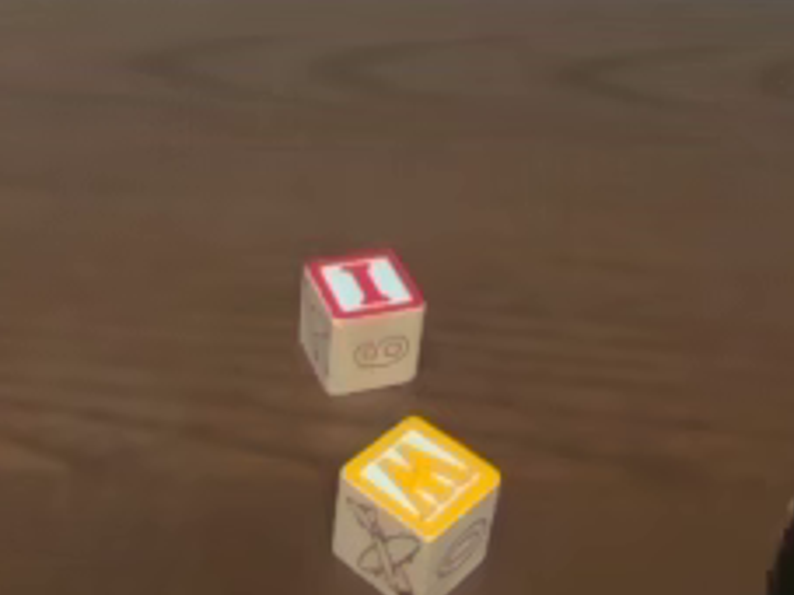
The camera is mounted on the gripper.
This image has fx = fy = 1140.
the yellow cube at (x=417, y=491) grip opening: 4.3 centimeters
